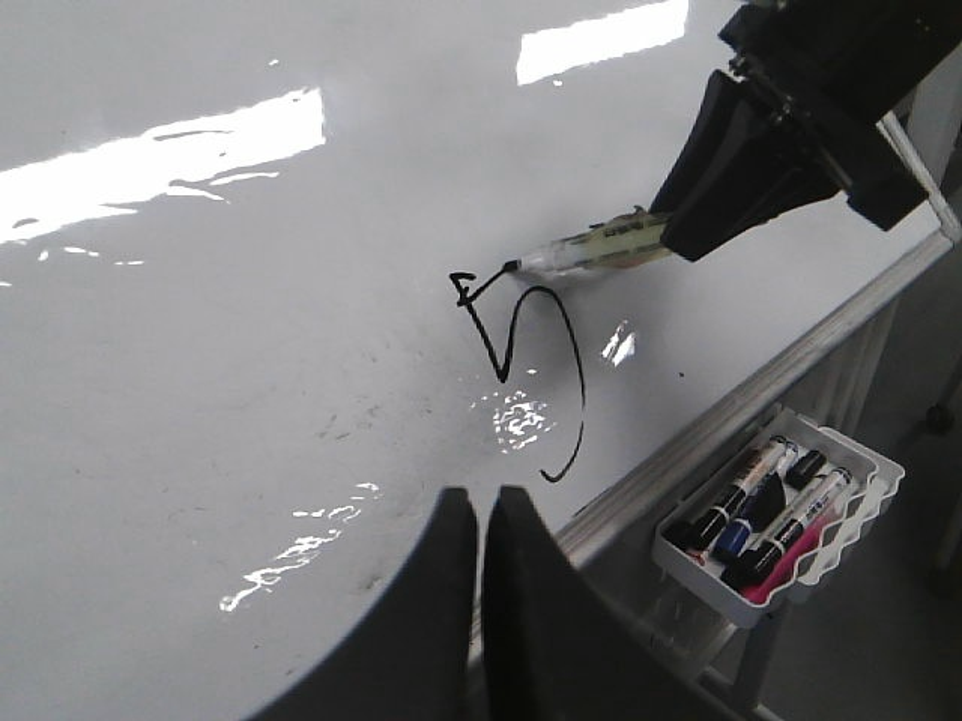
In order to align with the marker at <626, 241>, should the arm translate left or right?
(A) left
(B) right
(B)
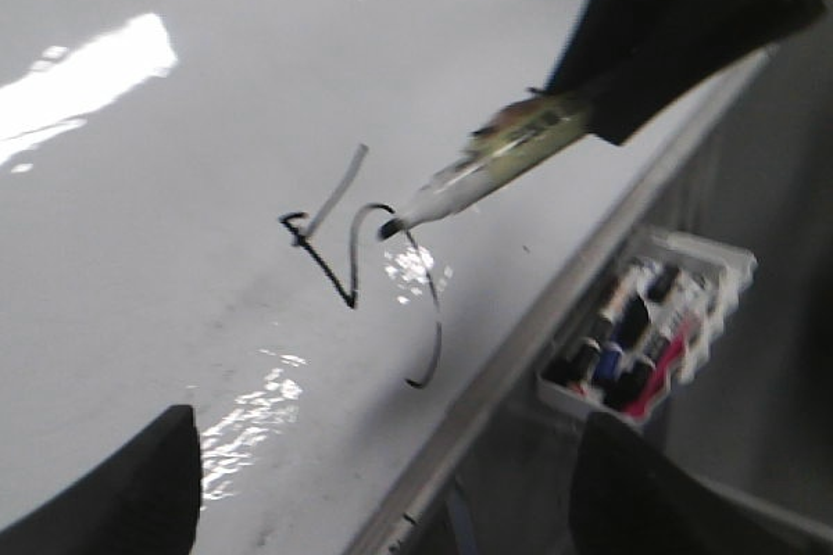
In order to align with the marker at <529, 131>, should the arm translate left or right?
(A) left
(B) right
(B)
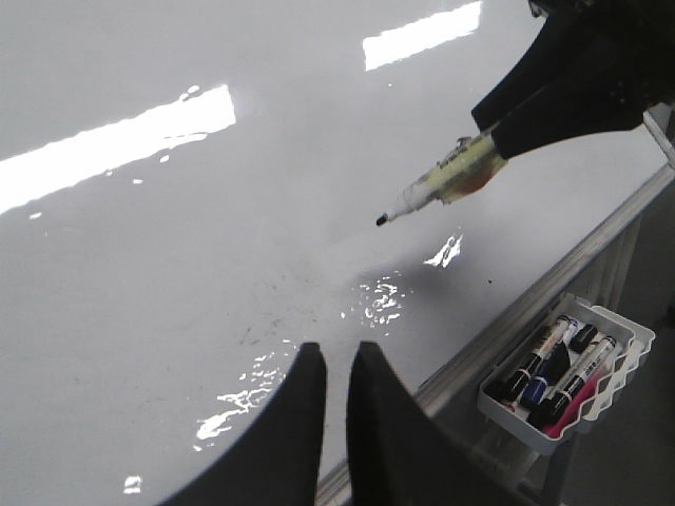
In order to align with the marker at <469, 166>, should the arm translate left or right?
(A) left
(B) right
(B)
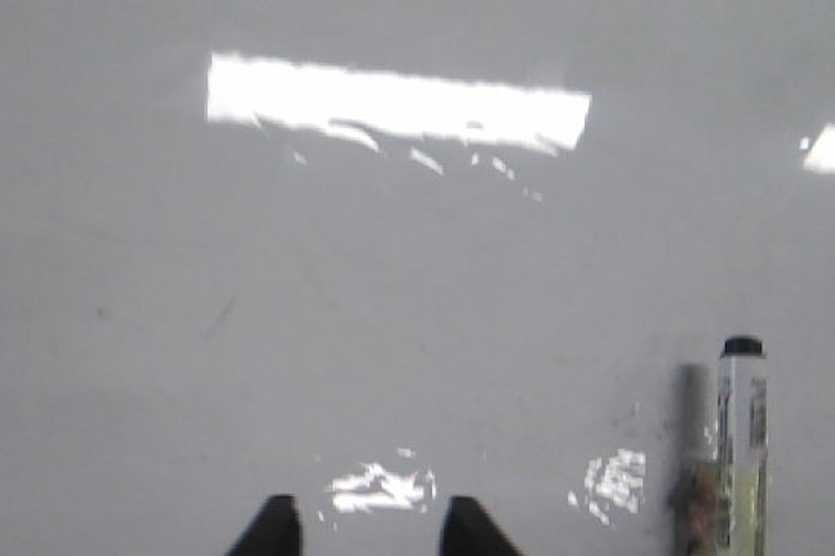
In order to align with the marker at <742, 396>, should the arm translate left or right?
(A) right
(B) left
(A)
